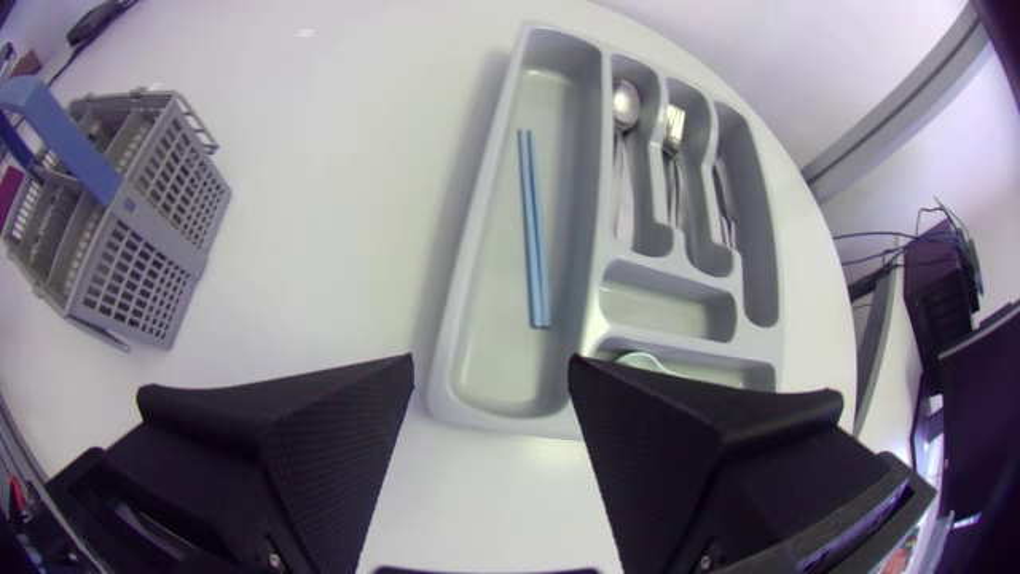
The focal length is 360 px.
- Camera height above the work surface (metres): 0.240
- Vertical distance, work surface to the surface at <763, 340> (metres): 0.041
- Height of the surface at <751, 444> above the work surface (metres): 0.200
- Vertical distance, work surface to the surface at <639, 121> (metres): 0.019
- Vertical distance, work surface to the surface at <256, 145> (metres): 0.000
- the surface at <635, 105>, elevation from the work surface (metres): 0.024
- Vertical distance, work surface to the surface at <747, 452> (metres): 0.199
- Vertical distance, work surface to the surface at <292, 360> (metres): 0.000
